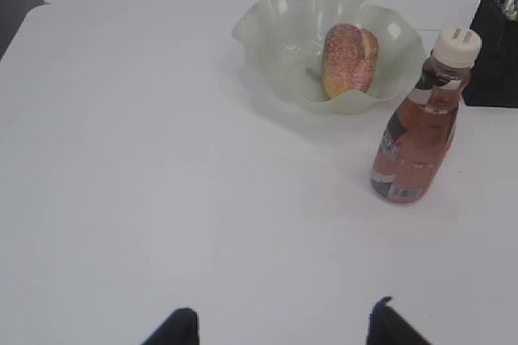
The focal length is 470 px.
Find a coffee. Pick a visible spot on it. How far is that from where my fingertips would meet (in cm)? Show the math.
Where the fingertips would meet: at (282, 341), depth ≈ 12.0 cm
Coffee: at (419, 129), depth ≈ 39.2 cm
Ahead = object depth - fingertip depth = 39.2 - 12.0 = 27.2 cm
Right of the fingertips ≈ 11.8 cm
Down from the fingertips ≈ -10.3 cm
Straight-line distance = √(ahead² + right² + down²) = √(27.2² + 11.8² + (-10.3)²) = 31.4 cm
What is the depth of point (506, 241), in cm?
44.4
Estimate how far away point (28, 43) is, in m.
0.565
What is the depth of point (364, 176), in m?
0.479
